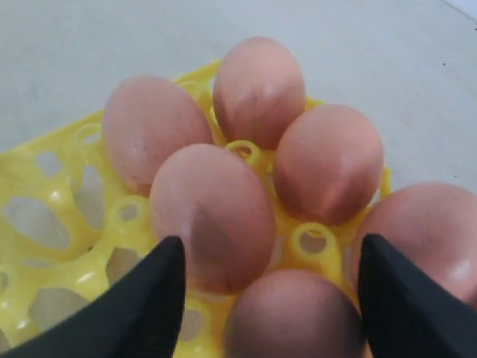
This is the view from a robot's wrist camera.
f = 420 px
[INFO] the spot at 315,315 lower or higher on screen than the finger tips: lower
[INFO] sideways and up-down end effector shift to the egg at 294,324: 0.5 centimeters right; 0.6 centimeters down
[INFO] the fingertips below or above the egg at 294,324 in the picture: above
